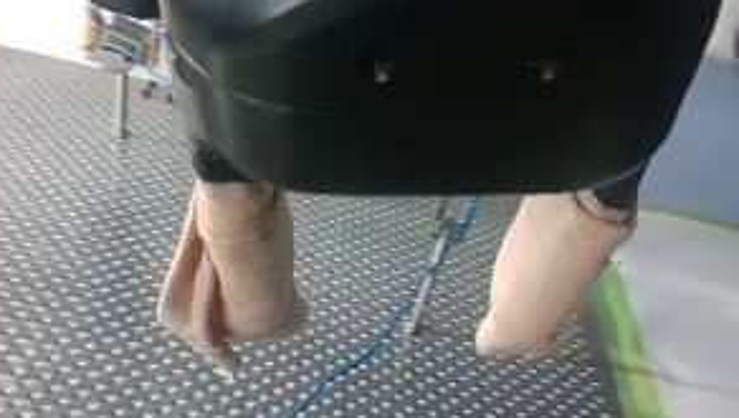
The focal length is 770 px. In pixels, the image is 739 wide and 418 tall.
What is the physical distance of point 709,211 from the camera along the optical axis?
1.12 meters

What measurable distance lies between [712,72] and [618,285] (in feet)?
2.45

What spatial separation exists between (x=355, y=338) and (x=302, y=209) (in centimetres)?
20.9

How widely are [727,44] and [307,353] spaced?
1.30 metres

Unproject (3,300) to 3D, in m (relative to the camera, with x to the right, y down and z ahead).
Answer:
(-0.297, 0.074, 0.616)

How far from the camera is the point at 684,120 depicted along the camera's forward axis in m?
1.29

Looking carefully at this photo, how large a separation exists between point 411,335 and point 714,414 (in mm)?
295

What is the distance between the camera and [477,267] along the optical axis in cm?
83.0

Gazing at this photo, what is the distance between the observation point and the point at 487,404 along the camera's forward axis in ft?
2.14

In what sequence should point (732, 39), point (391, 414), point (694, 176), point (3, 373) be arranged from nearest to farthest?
point (3, 373) → point (391, 414) → point (694, 176) → point (732, 39)

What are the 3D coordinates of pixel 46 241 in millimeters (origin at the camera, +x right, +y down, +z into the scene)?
(-292, 30, 691)

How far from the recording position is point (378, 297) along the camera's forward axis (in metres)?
0.74

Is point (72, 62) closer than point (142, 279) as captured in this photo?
No

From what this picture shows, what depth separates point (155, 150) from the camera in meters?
0.87

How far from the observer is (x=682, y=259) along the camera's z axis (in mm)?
964

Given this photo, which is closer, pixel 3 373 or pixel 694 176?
pixel 3 373

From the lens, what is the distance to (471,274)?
0.81 m

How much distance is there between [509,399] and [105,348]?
342 millimetres

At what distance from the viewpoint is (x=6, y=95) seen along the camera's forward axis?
897 mm

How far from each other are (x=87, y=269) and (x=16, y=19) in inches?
36.56

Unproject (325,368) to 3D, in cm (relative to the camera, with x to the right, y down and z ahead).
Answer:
(-3.7, 13.4, 63.9)

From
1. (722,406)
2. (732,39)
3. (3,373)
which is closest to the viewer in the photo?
(3,373)

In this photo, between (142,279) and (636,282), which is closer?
(142,279)
